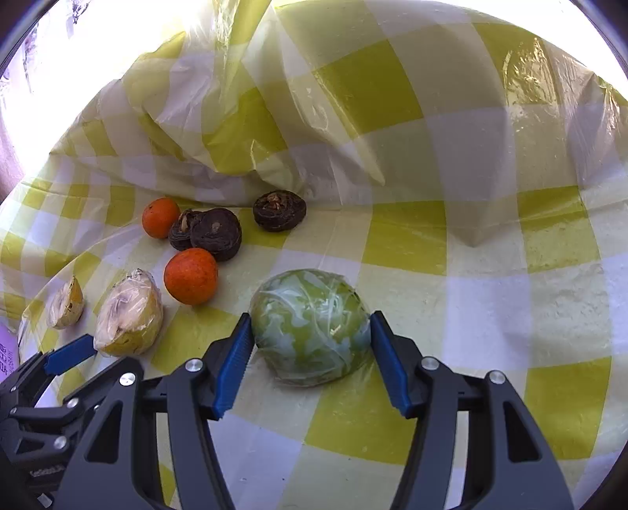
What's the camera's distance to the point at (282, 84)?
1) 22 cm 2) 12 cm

2

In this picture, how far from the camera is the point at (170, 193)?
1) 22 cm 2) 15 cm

1

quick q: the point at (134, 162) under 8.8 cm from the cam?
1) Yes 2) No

2

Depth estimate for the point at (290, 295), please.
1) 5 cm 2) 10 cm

2

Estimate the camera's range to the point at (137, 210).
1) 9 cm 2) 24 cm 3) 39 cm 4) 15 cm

2

